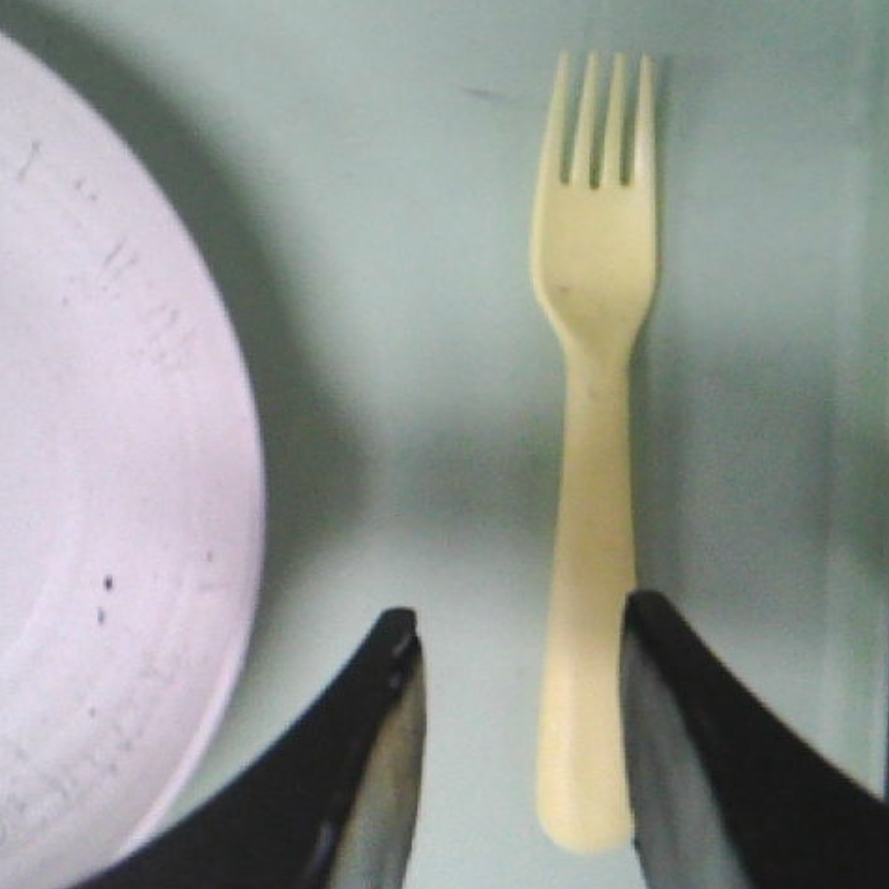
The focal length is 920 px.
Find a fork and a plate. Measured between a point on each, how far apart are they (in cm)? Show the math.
Fork: at (596, 206), depth: about 18.3 cm
Plate: at (94, 487), depth: about 18.1 cm
Offset in the image plane: about 11.3 cm
Depth offset = 18.3 - 18.1 = 0.2 cm
Straight-line distance = sqrt(offset in the image plane^2 + depth offset^2) = sqrt(11.3^2 + 0.2^2) = 11.3 cm
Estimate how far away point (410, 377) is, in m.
0.187
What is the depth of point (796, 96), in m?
0.187
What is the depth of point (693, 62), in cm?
18.6
